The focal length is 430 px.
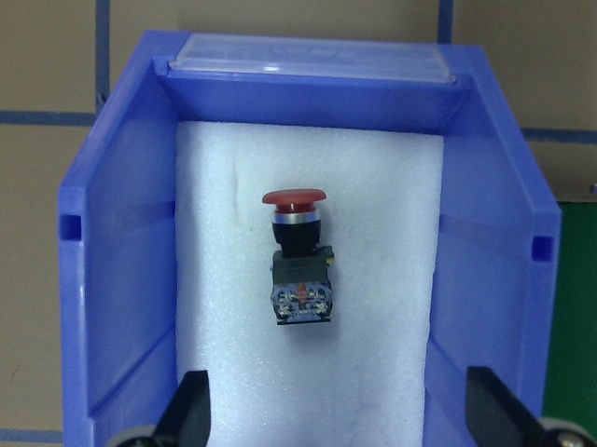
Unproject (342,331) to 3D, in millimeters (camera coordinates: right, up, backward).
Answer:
(28, -71, -286)

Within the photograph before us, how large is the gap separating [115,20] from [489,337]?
1.014ft

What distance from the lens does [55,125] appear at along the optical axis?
12.04 inches

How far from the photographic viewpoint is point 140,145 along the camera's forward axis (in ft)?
0.757

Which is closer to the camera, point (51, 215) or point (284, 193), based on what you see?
point (284, 193)

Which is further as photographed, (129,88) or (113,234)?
(129,88)

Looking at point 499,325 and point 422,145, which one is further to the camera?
point 422,145

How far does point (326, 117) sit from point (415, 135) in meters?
0.060

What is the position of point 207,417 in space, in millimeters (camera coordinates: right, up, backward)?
(-31, -64, -144)

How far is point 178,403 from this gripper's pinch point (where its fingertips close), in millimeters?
60

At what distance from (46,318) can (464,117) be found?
314 mm

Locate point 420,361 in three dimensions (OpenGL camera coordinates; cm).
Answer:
(8.0, -9.1, -28.9)

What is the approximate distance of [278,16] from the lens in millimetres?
299

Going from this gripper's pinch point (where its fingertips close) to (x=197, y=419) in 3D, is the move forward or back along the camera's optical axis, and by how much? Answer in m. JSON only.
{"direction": "back", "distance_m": 0.030}

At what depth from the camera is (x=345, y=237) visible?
285 millimetres

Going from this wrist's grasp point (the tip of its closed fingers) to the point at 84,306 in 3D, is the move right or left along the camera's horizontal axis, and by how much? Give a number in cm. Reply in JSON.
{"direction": "left", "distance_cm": 10.4}

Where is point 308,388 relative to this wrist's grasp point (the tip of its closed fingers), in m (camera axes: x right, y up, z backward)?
(-0.008, -0.051, -0.127)

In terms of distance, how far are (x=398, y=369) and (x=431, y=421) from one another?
0.038 meters

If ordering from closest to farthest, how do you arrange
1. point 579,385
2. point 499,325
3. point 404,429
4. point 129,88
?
point 499,325 < point 129,88 < point 579,385 < point 404,429

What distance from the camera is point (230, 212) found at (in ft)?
0.932

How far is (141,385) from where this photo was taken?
0.766 ft

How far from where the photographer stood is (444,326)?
0.874 ft

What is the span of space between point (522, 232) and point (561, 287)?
0.091 m

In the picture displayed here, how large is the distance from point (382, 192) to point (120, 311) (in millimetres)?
171

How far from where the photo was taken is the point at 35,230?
1.009 feet

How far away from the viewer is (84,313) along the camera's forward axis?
0.182 m

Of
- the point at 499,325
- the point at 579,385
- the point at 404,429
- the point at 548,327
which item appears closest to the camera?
the point at 548,327
